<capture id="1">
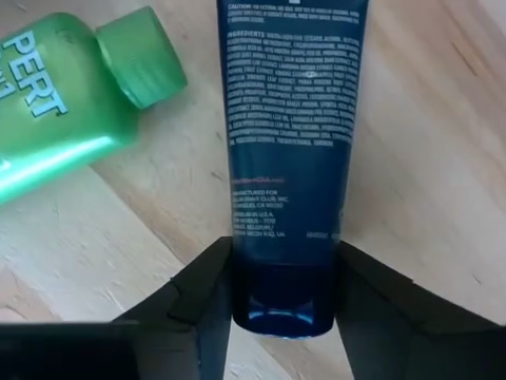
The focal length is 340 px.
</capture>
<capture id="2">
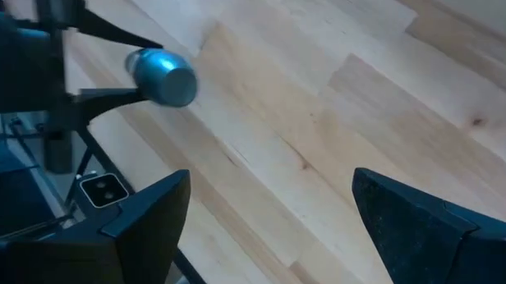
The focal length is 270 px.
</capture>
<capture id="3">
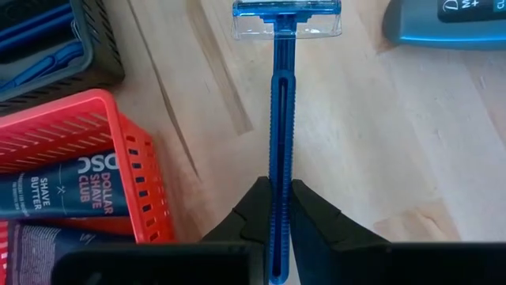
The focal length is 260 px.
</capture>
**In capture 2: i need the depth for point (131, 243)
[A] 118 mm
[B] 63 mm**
[B]

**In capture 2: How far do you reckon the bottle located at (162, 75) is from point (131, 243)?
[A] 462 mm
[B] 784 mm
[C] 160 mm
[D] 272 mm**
[C]

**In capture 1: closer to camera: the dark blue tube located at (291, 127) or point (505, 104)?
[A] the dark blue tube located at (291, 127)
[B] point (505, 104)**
[A]

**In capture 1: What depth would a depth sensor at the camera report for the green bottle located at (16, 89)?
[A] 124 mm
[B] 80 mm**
[B]

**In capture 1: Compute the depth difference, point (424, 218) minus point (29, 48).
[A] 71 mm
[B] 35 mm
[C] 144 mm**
[B]

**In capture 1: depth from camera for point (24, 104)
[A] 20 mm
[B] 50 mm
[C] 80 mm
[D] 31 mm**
[C]

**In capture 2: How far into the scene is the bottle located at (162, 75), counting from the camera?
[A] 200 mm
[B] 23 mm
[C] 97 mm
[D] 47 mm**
[A]

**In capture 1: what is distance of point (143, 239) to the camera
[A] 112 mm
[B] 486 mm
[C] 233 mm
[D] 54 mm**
[A]

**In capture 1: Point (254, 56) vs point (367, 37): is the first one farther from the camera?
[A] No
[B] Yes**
[A]

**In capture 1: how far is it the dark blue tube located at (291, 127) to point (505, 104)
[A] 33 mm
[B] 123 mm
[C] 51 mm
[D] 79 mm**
[D]

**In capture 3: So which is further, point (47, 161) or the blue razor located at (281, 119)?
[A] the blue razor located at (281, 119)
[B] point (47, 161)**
[B]

